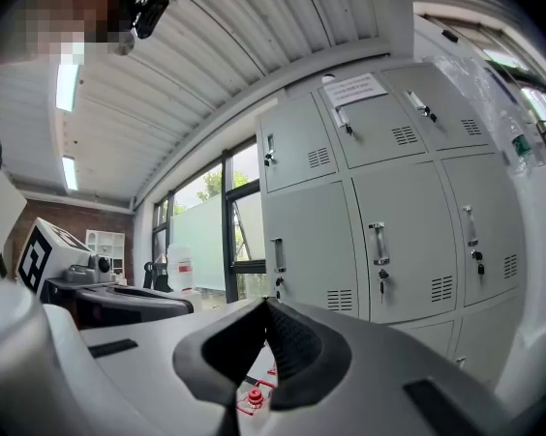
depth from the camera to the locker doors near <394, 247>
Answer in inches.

~12.3 inches.

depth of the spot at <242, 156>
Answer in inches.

~69.7 inches.

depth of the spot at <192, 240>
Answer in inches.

~78.6 inches.

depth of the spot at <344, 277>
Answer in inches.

~14.3 inches.

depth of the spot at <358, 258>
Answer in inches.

~14.0 inches.

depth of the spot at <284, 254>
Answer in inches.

~17.4 inches.

